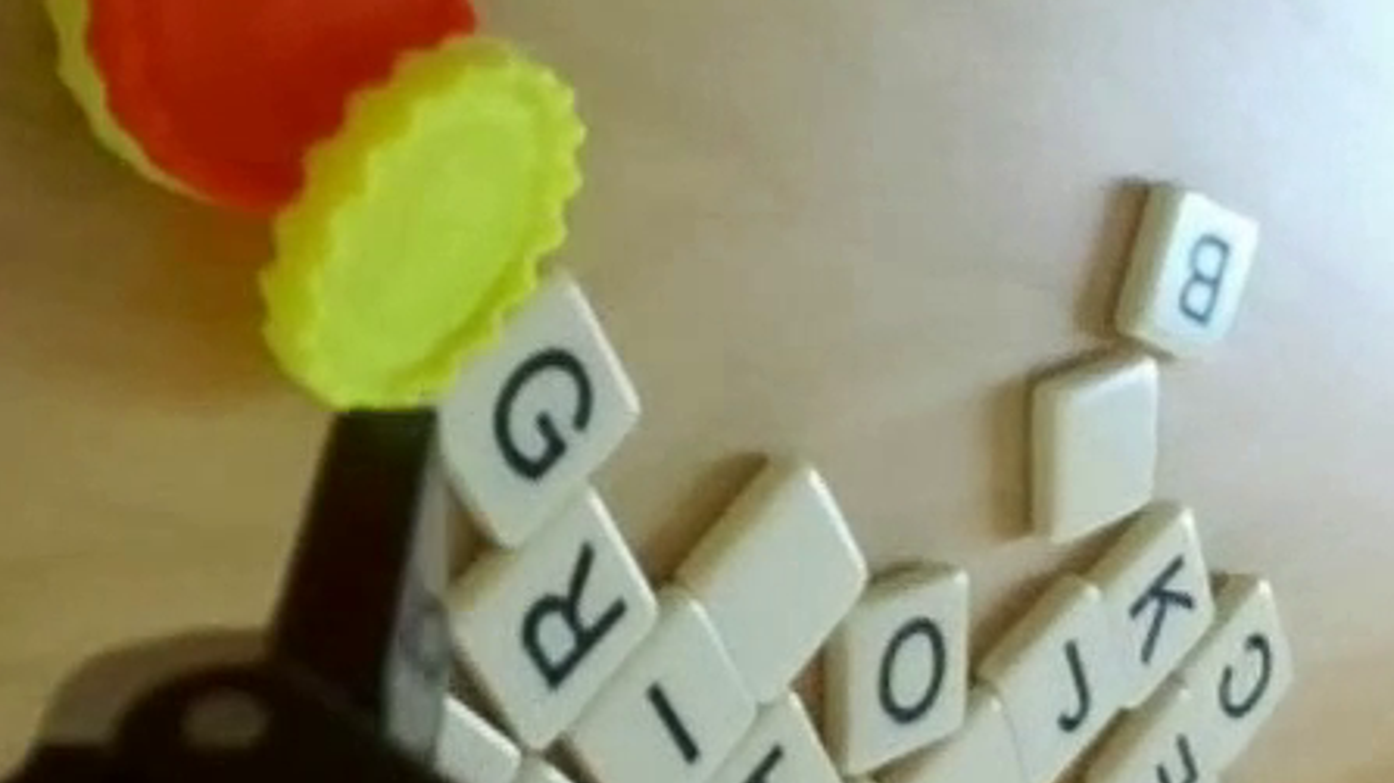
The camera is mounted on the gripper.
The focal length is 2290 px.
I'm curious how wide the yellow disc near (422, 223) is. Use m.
0.031 metres
